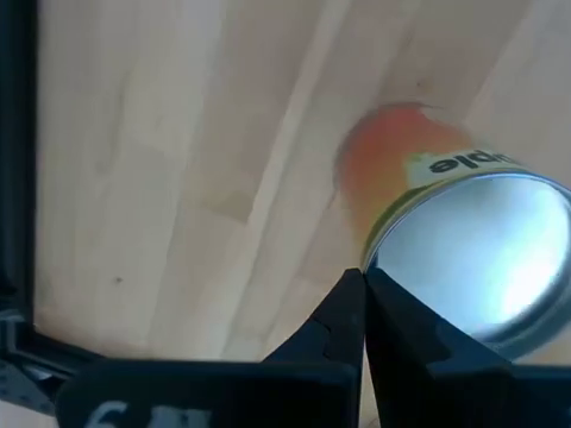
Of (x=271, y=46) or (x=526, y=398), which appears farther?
(x=271, y=46)

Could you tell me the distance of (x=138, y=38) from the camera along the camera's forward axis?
0.730 ft

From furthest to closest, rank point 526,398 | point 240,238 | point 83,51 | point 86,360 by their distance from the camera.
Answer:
point 86,360 > point 240,238 > point 83,51 > point 526,398

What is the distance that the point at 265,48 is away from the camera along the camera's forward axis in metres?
0.211

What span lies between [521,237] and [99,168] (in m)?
0.253

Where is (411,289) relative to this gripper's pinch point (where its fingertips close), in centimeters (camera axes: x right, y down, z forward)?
(1.8, 0.4, 1.1)

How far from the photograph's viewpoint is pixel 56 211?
29.2 cm

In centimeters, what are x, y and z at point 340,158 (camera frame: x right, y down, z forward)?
(3.4, -3.3, 23.2)

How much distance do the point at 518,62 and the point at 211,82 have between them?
0.167 m

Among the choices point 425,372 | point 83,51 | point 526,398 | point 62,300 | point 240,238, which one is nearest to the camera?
point 526,398

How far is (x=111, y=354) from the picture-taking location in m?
0.361

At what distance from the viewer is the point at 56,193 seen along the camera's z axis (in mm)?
284

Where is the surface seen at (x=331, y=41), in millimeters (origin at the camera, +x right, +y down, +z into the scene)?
(25, -92, 203)

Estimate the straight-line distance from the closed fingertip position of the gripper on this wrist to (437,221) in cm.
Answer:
3.0

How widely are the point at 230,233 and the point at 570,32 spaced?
0.751ft

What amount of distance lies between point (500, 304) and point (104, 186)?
9.91 inches

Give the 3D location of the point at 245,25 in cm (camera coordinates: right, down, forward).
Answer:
(-2.1, -10.0, 20.8)

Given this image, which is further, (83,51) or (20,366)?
(20,366)

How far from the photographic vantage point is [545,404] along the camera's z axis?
33mm

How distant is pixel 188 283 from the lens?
303 millimetres

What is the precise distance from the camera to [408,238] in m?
0.113

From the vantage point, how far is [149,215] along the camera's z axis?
27.9 centimetres

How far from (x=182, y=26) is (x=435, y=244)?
0.180 m

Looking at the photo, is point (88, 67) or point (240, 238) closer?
point (88, 67)

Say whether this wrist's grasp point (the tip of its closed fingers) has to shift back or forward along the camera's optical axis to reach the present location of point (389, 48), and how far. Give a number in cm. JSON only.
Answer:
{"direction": "forward", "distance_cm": 9.1}

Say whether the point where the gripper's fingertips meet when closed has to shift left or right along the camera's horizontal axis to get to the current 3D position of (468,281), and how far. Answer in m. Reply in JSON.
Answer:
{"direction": "right", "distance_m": 0.038}
